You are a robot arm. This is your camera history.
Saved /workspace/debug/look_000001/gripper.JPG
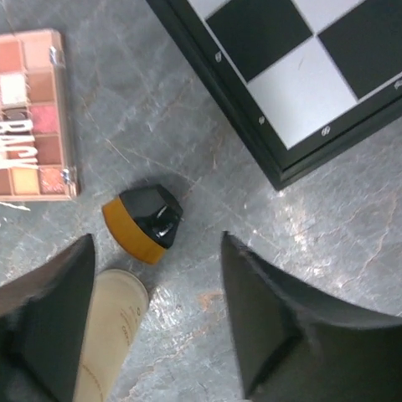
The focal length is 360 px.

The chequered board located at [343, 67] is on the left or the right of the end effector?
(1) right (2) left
1
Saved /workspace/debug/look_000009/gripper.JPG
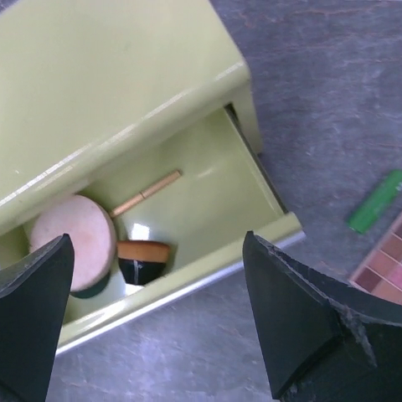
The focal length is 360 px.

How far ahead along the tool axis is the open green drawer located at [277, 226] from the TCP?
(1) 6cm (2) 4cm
1
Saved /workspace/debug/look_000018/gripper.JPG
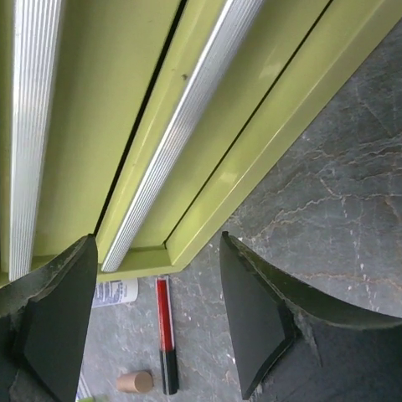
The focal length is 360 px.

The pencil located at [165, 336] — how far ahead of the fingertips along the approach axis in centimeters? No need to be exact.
3cm
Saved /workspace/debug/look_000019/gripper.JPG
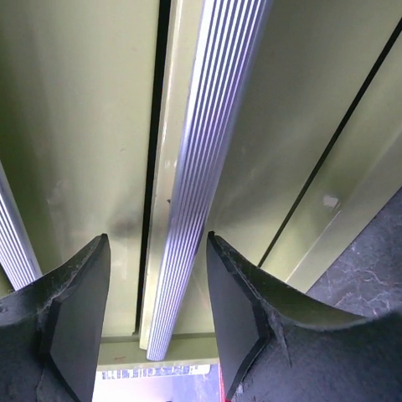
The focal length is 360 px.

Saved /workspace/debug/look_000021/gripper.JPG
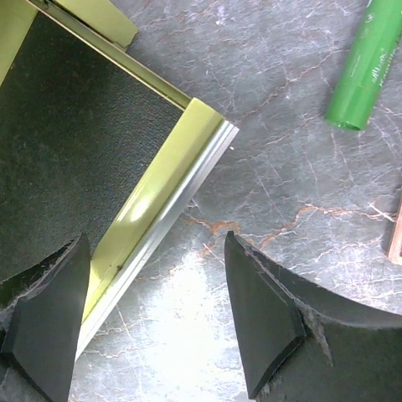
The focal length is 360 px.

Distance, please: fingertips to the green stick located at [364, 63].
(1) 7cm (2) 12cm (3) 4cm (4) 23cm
2
